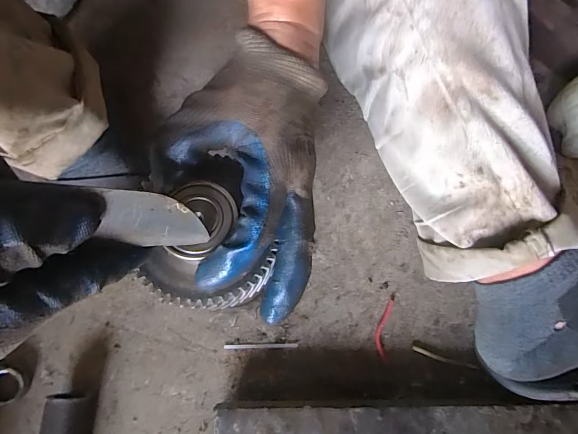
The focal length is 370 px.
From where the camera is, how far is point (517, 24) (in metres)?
0.251

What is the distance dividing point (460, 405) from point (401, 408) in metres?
0.050

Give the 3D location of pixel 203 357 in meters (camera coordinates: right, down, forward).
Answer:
(-0.081, 0.133, 0.351)

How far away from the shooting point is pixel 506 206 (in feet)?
0.904

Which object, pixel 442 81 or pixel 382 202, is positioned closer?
pixel 442 81

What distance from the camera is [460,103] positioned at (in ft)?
0.834

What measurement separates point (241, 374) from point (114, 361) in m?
0.121

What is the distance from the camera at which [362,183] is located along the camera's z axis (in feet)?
1.331

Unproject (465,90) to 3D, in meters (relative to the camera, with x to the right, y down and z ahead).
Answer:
(0.119, -0.085, 0.250)

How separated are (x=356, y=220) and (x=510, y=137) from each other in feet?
0.560

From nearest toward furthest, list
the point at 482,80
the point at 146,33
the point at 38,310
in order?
the point at 38,310, the point at 482,80, the point at 146,33

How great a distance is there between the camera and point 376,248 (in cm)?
38.5

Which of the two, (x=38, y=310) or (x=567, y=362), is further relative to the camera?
(x=567, y=362)

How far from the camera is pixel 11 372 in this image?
333 mm

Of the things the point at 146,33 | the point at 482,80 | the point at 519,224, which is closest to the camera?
the point at 482,80

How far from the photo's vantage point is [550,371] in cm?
28.1

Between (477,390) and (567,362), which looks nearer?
(567,362)

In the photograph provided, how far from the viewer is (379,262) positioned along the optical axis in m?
0.380

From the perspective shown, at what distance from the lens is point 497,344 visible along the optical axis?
0.969 ft

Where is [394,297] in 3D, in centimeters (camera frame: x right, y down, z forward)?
(10.6, 8.1, 36.8)

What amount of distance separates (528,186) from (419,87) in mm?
102

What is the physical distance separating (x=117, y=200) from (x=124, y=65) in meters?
0.326

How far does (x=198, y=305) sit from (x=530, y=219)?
0.243 metres
